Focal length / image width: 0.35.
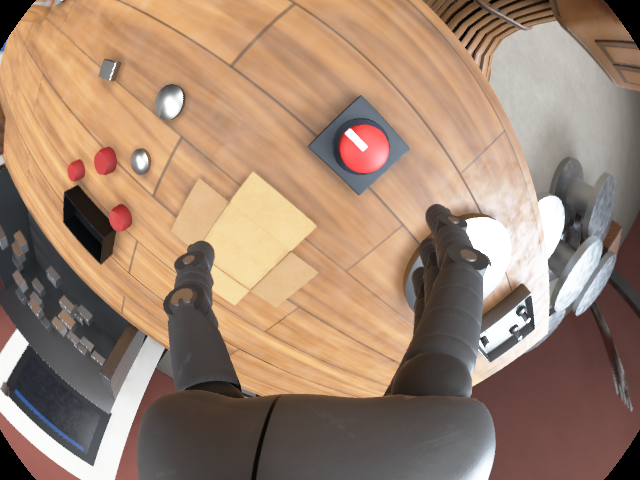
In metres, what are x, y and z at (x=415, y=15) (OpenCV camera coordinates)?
(0.126, -0.296, 0.169)

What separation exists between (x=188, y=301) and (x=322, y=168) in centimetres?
24.4

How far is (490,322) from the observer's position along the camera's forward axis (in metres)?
0.413

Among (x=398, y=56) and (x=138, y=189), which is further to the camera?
(x=138, y=189)

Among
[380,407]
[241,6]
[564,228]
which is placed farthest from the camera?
[564,228]

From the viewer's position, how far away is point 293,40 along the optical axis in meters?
0.198

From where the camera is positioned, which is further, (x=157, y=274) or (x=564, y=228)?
(x=564, y=228)

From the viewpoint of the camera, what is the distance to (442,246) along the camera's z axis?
0.085 meters

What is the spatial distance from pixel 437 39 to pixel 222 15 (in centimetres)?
28.9

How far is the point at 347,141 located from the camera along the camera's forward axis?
0.226 m

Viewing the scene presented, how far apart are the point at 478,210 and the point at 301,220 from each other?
293 millimetres

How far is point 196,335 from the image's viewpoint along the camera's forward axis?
67 mm

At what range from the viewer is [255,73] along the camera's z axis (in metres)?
0.220

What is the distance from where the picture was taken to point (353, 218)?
32.1 centimetres

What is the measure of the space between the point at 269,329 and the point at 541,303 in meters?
0.830

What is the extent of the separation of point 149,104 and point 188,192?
6.31 inches

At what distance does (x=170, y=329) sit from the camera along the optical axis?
70 mm

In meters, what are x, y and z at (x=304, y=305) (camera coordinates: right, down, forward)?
(-0.029, 0.124, 0.410)

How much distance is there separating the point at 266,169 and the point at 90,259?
1.871 feet

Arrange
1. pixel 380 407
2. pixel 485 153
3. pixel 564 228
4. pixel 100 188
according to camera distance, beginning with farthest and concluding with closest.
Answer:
1. pixel 564 228
2. pixel 100 188
3. pixel 485 153
4. pixel 380 407

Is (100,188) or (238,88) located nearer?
(238,88)

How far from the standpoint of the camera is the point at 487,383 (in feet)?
8.526

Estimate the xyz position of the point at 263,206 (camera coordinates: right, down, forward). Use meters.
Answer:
(-0.079, -0.047, 0.306)
